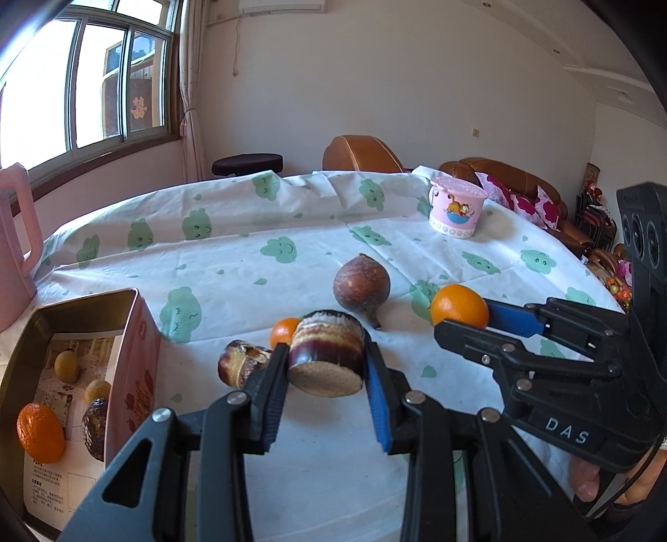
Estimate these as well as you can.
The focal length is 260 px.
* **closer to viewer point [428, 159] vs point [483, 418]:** Point [483, 418]
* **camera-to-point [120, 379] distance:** 10.1 cm
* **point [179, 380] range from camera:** 15.2 cm
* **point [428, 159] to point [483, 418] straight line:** 276.6 cm
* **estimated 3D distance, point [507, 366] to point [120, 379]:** 19.9 cm
